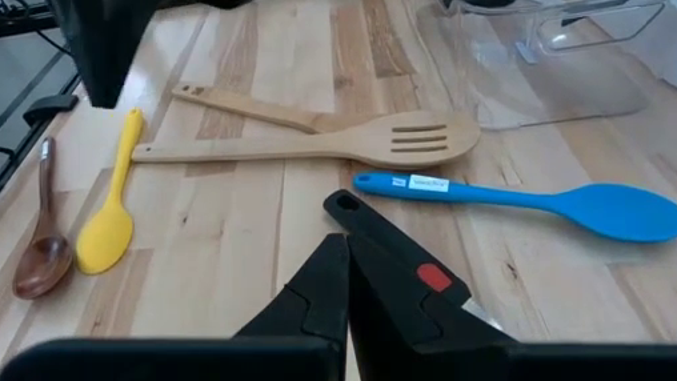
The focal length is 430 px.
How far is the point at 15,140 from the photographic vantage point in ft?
1.459

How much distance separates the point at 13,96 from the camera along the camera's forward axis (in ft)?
7.528

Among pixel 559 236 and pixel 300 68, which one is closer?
pixel 559 236

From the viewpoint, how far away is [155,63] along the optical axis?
20.68 inches

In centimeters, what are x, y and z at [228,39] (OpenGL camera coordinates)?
(-14.3, 19.6, -54.5)

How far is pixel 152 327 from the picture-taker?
269 millimetres

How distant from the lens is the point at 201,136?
0.405m

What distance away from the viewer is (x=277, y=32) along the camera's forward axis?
0.542 m

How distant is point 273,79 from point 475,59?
208 mm

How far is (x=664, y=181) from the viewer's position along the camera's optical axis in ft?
1.003

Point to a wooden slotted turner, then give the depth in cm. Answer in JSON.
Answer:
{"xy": [319, 143], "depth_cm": 35.9}

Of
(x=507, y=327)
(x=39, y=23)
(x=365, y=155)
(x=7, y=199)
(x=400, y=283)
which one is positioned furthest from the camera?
(x=39, y=23)

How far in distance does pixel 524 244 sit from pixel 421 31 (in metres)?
0.303

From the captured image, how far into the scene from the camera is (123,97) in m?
0.474

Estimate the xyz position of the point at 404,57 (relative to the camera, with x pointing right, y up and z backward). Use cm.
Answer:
(6.9, 14.0, -45.7)

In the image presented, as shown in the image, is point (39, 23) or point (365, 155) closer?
point (365, 155)

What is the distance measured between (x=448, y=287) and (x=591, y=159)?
168 mm

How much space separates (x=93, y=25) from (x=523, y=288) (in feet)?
0.885
